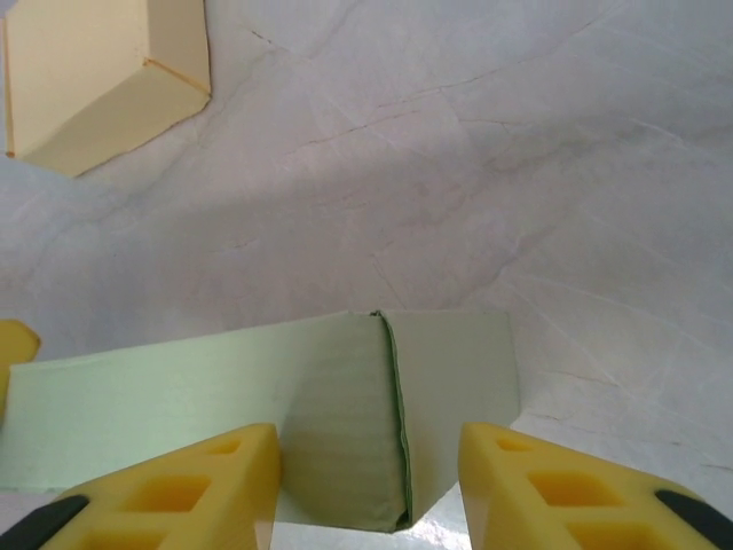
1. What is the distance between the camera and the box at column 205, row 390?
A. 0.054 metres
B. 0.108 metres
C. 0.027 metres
B
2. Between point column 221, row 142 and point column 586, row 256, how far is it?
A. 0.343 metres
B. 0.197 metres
B
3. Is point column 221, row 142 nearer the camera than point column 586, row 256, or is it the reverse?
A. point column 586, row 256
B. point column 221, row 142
A
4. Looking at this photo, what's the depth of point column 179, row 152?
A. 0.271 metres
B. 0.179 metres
A
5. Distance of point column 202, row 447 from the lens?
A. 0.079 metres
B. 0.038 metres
A
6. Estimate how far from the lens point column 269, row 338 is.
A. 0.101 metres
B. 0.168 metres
A
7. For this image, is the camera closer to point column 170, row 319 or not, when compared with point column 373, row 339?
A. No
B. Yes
A
